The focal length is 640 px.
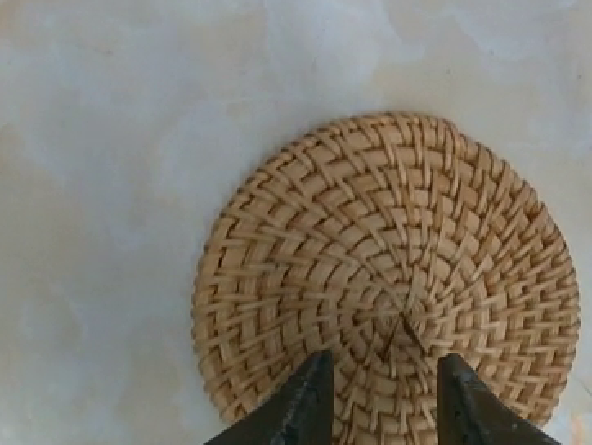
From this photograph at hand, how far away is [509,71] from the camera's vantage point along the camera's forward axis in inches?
6.48

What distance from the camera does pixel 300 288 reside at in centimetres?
15.3

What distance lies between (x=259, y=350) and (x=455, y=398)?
55mm

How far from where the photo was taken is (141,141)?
0.155 meters

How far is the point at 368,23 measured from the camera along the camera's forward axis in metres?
0.162

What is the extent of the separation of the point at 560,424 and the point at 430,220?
68 millimetres

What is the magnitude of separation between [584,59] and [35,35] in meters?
0.135

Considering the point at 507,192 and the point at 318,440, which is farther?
the point at 507,192

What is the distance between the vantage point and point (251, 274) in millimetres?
153

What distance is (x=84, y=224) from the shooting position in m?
0.154

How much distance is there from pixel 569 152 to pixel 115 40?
0.116m

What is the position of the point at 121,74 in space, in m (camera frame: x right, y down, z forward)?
(-0.039, -0.033, 0.156)

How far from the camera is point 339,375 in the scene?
153mm

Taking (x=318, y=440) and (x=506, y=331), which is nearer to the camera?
(x=318, y=440)

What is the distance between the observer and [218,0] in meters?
0.158

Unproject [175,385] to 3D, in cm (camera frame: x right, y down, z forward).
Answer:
(-2.8, 3.9, 15.4)

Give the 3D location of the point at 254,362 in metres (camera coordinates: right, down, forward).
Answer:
(-0.010, 0.033, 0.152)

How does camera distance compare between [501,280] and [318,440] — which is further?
[501,280]

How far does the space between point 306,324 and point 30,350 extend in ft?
0.206

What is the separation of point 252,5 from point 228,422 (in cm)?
9.9

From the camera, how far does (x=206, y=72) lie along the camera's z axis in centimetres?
15.7
